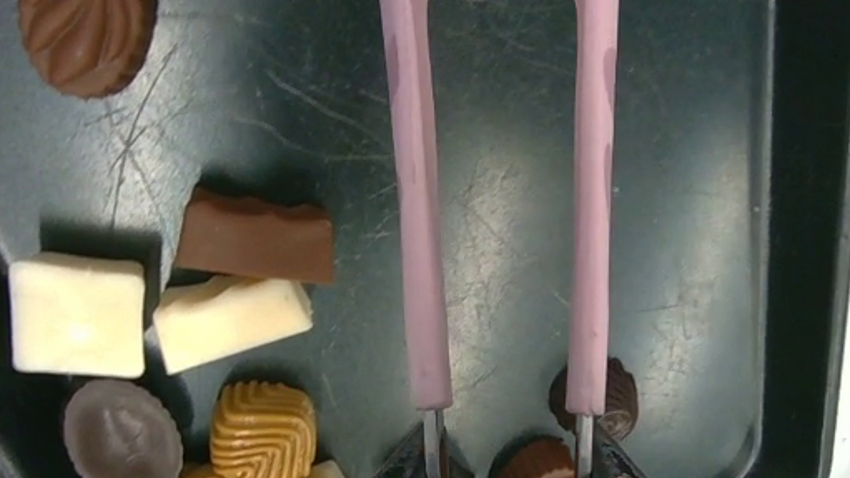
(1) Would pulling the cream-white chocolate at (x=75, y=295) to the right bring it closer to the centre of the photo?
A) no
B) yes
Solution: B
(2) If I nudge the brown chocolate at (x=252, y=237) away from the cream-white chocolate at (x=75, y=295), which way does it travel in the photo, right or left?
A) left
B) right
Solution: B
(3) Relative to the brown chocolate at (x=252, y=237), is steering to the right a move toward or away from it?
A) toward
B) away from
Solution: B
